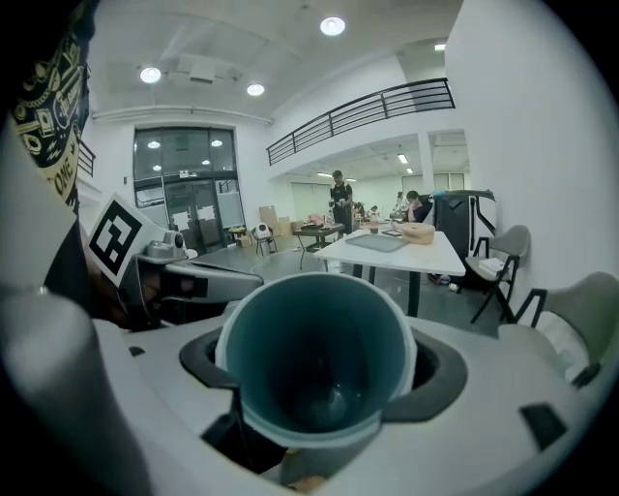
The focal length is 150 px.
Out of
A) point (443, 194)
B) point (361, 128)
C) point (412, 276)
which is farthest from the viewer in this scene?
point (361, 128)

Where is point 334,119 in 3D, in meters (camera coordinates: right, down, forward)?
(0.572, -3.478, 3.281)

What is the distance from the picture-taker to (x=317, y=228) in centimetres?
217.1

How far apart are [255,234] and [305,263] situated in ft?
5.299

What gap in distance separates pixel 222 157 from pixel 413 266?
6.342 m

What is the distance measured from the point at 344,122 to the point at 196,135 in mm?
4912

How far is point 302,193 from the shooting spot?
6.887 metres

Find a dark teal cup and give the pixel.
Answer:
(314, 358)

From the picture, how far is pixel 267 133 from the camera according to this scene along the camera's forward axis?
5.160 meters

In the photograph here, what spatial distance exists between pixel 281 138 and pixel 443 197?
5436mm

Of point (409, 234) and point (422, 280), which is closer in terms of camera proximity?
point (409, 234)

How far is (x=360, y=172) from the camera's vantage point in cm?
584.1

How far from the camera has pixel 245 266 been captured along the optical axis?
292.4cm

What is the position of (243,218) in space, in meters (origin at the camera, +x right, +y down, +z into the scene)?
(-2.742, -1.068, 5.349)

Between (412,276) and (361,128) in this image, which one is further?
(361,128)

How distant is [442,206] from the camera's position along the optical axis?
4.157 ft

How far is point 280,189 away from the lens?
6142mm

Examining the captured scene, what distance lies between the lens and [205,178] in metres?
4.084
